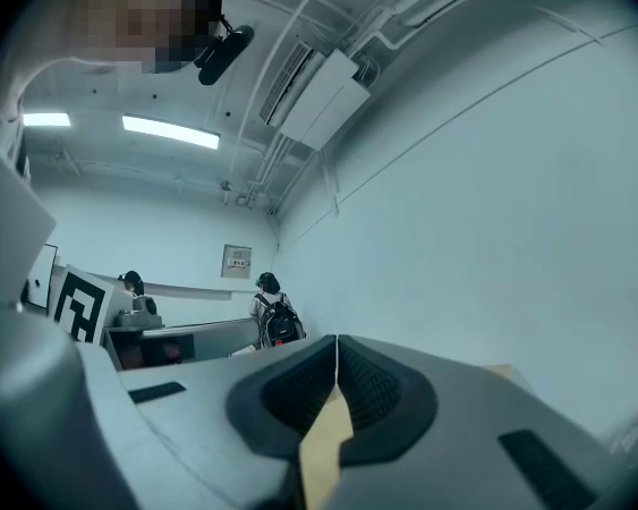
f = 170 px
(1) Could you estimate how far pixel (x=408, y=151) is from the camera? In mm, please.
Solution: 1033 millimeters
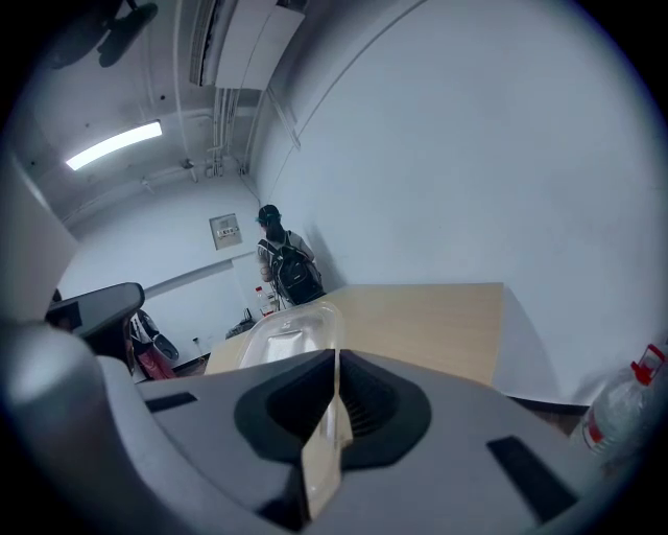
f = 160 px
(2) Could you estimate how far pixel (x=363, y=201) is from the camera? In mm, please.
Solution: 911 millimeters
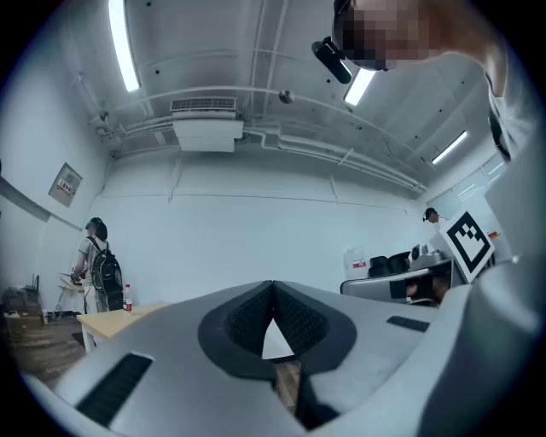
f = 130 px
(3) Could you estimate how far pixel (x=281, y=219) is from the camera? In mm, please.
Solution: 1773 millimeters
